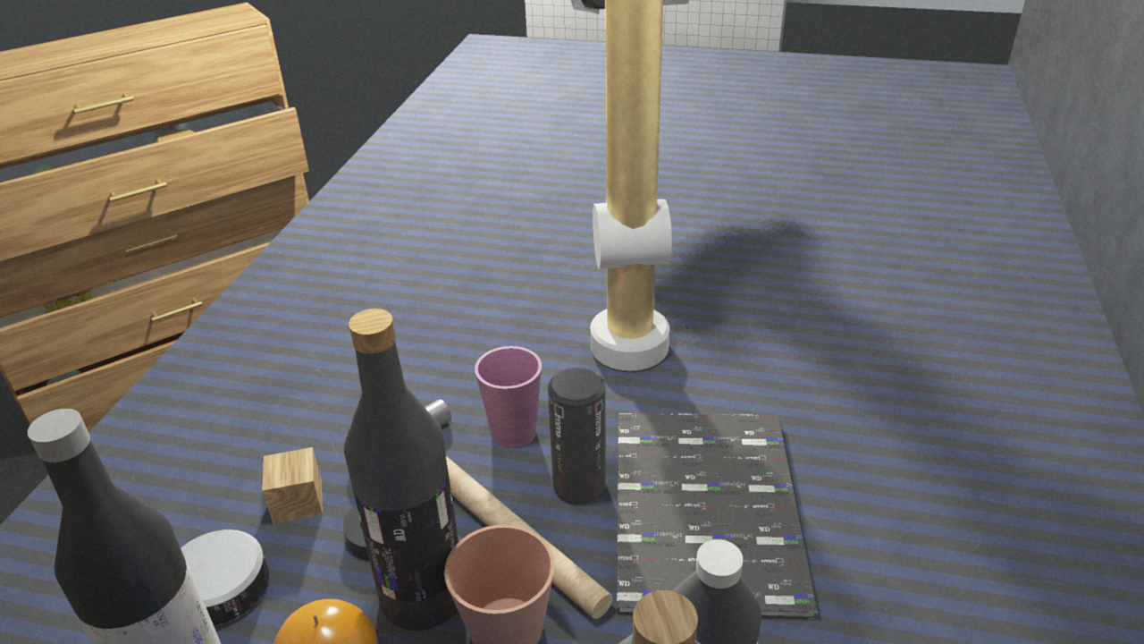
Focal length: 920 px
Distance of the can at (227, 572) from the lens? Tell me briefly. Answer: Around 80.0 cm.
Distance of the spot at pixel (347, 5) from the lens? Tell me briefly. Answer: Around 491.4 cm.
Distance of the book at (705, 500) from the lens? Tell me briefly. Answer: Around 88.7 cm.
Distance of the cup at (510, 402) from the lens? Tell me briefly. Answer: Around 91.8 cm.
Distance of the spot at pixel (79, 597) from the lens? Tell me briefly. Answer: Around 60.4 cm.
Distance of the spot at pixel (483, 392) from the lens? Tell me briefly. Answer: Around 92.4 cm.
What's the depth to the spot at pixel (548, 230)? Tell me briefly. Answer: Maybe 132.7 cm.
